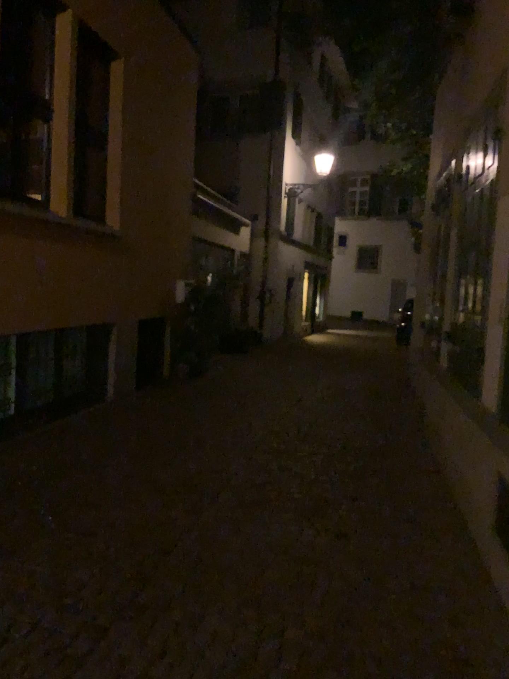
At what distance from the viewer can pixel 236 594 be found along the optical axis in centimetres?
294

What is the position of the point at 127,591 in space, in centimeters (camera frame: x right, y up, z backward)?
(-65, -133, -292)

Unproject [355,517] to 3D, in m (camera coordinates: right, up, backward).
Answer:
(0.71, -1.29, -3.96)

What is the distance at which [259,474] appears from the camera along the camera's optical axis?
4.77m

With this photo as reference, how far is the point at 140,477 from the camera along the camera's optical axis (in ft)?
14.6

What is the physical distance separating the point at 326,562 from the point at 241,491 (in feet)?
3.94

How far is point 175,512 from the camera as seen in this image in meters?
3.90

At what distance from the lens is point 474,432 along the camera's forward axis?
3918 mm

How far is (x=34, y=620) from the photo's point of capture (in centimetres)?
261

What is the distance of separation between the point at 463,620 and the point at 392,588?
390mm

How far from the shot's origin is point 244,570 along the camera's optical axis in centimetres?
319

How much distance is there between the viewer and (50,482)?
13.6 ft

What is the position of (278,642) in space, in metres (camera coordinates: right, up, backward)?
(0.11, -1.40, -2.57)

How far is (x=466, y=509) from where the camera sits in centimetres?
369
